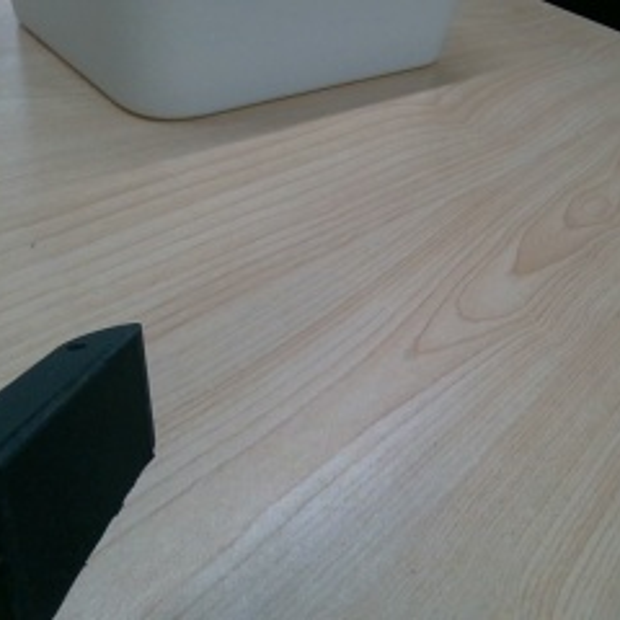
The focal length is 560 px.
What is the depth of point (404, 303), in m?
0.21
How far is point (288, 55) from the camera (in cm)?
29.3
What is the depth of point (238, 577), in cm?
13.0
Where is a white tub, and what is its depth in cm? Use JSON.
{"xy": [187, 58], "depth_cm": 25.5}
